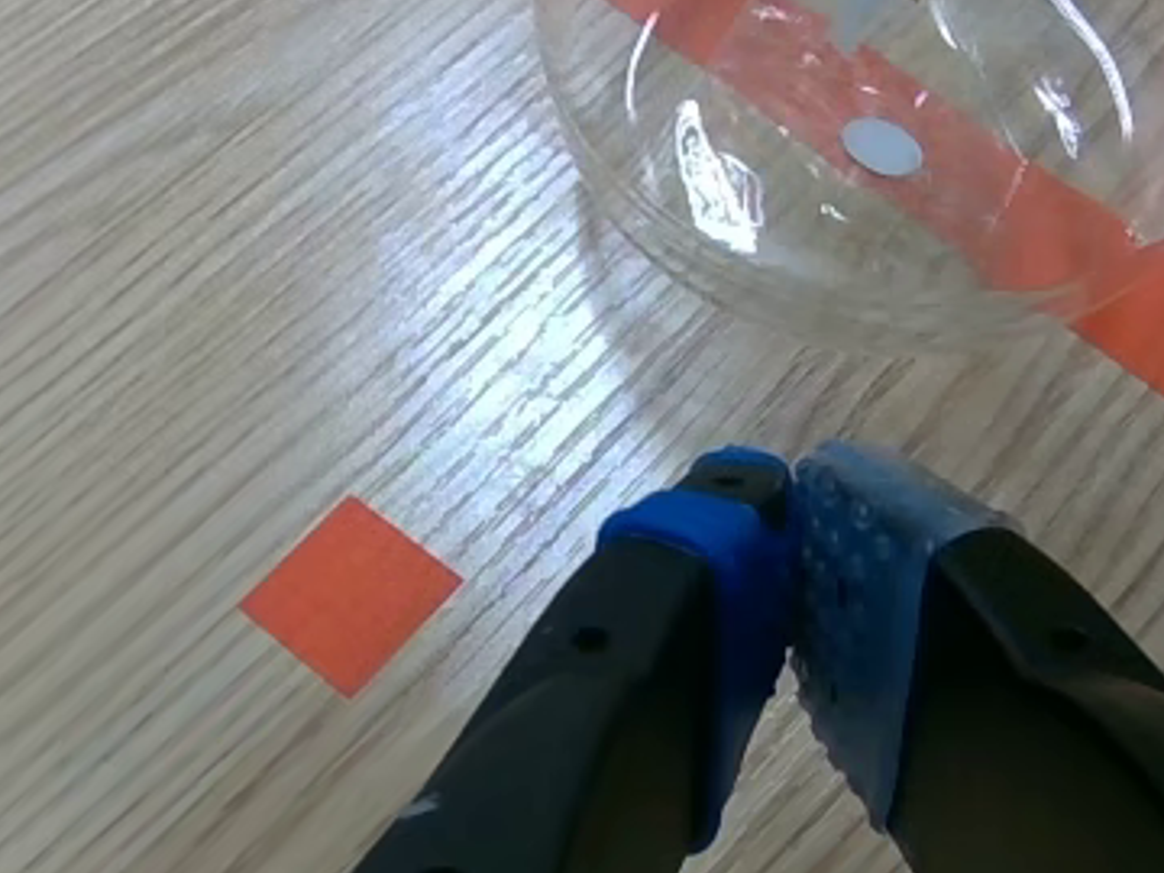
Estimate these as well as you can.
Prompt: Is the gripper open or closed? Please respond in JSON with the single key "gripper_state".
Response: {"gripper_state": "closed"}

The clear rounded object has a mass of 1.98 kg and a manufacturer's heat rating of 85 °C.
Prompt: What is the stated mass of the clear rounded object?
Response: The stated mass of the clear rounded object is 1.98 kg.

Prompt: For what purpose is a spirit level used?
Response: A spirit level is used to check whether a surface is horizontal or vertical.

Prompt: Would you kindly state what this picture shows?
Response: The picture shows a black gripper with blue fingertip pads above a wood-grain surface, near a clear rounded object and orange-red markings.

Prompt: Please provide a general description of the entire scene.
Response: The photo looks down on a wood-grain surface, with a black gripper that has blue fingertip pads entering from the bottom. A clear, shiny, rounded object lies at the upper right over an orange-red strip, and a pale oval spot is visible through it. An orange-red square lies on the surface at the lower left, and light reflects off the surface near the centre.

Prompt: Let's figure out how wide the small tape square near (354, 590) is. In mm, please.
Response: 20 mm

